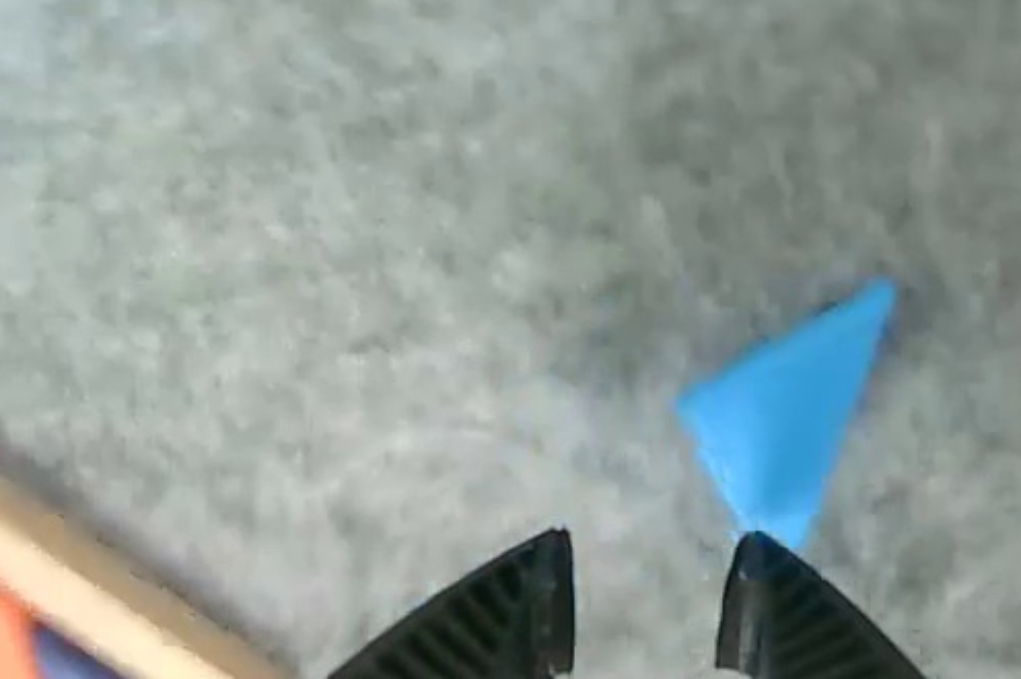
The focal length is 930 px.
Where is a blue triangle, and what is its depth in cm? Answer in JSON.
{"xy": [768, 420], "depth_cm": 13.9}
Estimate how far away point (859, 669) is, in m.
0.100
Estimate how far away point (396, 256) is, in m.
0.141
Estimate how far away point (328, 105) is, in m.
0.136
